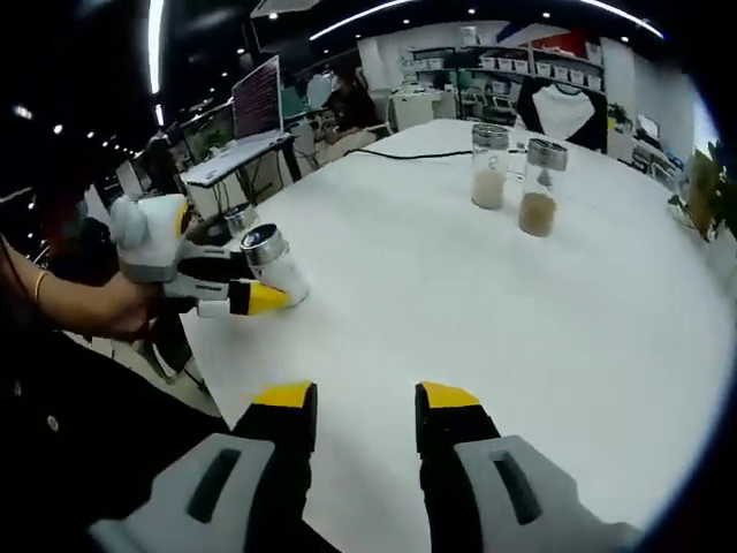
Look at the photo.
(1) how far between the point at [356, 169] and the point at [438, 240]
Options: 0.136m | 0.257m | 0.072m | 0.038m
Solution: 0.257m
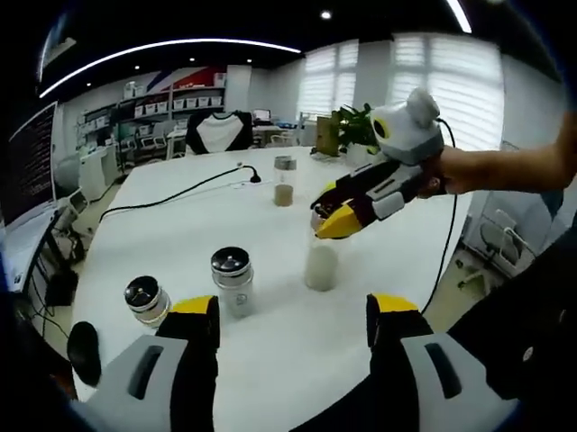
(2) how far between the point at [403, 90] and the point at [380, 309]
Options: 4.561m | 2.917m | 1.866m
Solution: 2.917m
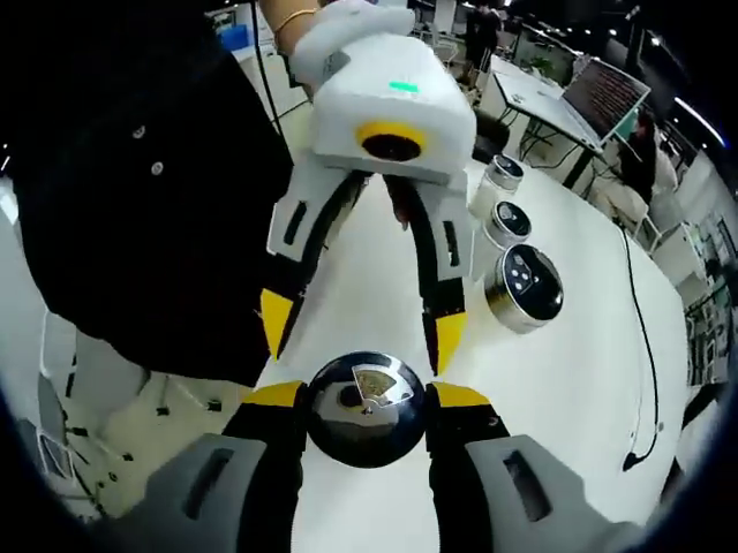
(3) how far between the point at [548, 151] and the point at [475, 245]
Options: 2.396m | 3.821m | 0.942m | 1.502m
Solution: 2.396m
